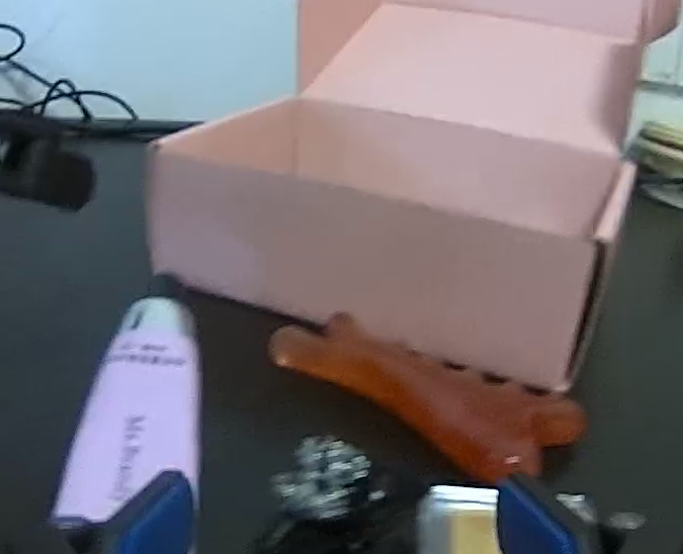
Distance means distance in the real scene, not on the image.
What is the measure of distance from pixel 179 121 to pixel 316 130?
0.244 meters

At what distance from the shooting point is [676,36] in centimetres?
52.8

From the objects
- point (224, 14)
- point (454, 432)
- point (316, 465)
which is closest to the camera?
point (316, 465)

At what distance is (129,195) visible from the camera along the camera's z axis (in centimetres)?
40.6

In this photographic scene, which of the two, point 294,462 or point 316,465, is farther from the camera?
point 294,462

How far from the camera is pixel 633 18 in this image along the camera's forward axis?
1.217 feet

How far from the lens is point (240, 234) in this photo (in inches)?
10.96

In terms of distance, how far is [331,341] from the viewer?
24.7cm

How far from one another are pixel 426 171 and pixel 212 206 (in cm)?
12.0

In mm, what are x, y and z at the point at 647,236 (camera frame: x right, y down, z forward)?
(175, -25, 406)

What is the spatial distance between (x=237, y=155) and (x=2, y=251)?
11.9 centimetres

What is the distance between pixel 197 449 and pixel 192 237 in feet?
0.340

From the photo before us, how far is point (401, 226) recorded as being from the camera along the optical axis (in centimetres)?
24.7

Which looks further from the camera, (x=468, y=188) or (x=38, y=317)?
(x=468, y=188)

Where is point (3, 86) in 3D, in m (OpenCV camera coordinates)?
(-0.284, -0.163, 0.575)

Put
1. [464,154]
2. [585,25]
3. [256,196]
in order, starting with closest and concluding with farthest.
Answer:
[256,196] < [464,154] < [585,25]

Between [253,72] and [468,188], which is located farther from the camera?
[253,72]

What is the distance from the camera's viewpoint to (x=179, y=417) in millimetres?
204

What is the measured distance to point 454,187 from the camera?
35.4 centimetres

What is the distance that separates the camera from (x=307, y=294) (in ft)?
0.904

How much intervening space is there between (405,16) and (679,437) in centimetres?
27.8

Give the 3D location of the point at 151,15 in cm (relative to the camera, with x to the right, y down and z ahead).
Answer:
(-14.8, -20.6, 55.0)
